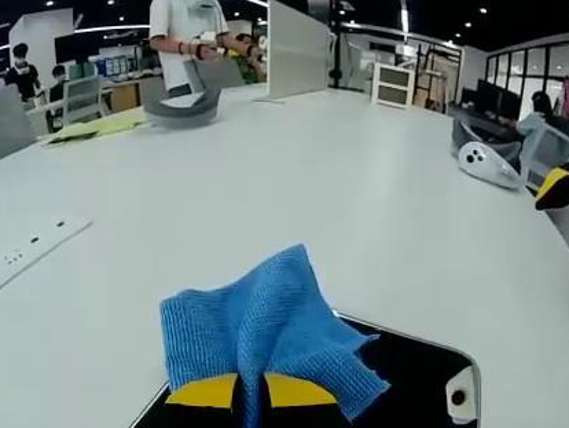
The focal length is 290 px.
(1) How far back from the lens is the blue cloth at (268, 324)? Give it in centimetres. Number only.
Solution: 12.6
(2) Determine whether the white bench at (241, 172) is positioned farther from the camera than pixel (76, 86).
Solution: No
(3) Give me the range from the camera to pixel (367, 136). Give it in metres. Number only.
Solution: 0.571
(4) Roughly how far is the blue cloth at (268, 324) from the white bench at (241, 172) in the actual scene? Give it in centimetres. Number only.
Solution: 25.4
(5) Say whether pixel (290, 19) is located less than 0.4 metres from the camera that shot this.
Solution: No
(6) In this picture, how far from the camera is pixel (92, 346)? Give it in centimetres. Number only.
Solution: 12.8
